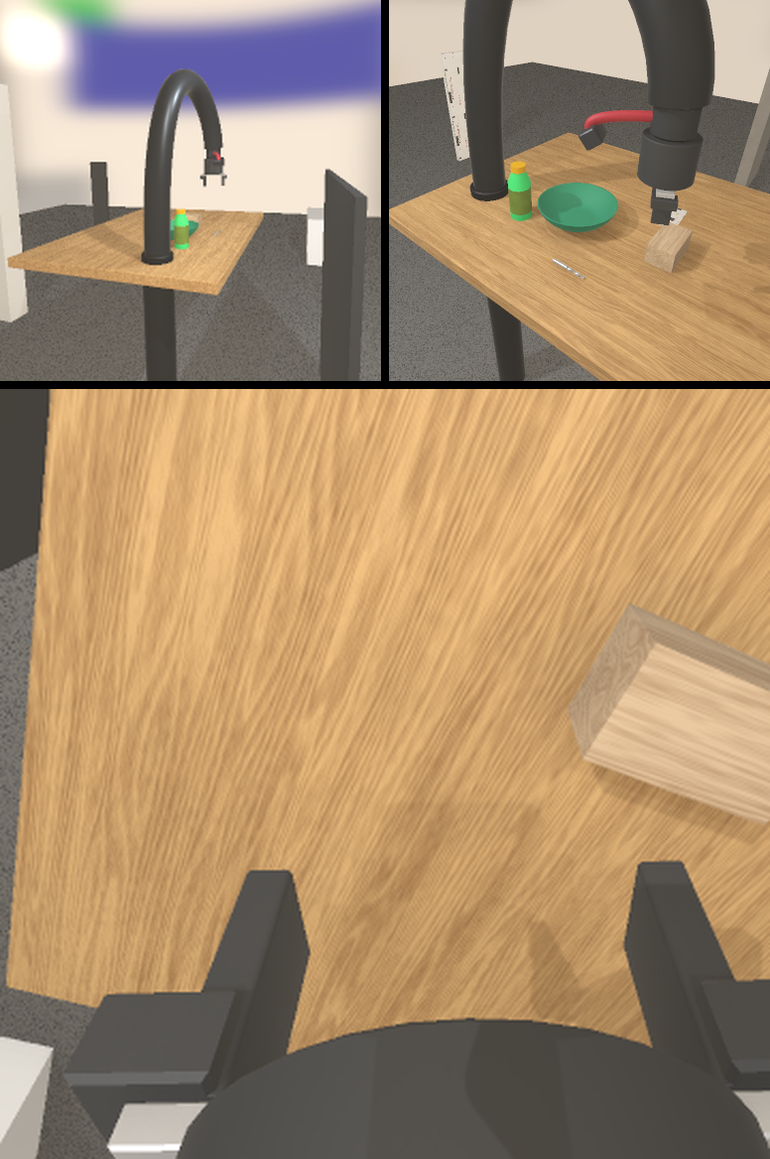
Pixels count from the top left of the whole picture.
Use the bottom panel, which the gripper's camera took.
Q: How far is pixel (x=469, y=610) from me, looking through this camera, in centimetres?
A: 25.2 centimetres
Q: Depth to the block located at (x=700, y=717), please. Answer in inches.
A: 8.8 inches
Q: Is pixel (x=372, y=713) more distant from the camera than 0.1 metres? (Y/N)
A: Y
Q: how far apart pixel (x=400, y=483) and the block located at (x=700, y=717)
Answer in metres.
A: 0.138 metres
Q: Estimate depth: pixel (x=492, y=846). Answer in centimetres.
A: 32.0 centimetres
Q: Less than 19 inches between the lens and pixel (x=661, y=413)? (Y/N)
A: Y
